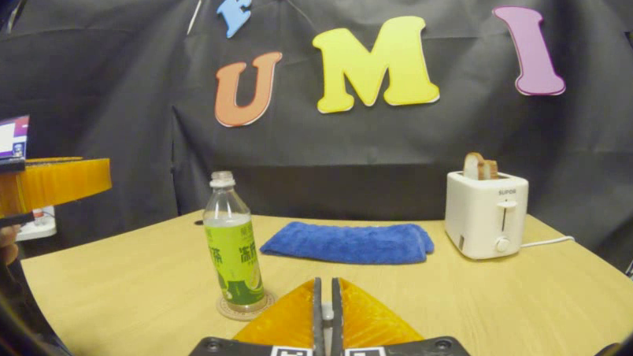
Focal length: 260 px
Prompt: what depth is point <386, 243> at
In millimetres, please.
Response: The camera is 521 millimetres from point <386, 243>.

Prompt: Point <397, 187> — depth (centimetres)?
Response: Estimated at 69.0 centimetres.

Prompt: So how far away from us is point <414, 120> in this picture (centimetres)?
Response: The depth is 63.6 centimetres.

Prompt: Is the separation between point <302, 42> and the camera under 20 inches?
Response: no

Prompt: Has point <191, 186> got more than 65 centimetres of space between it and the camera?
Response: yes

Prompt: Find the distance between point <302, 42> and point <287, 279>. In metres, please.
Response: Close to 0.814 metres.

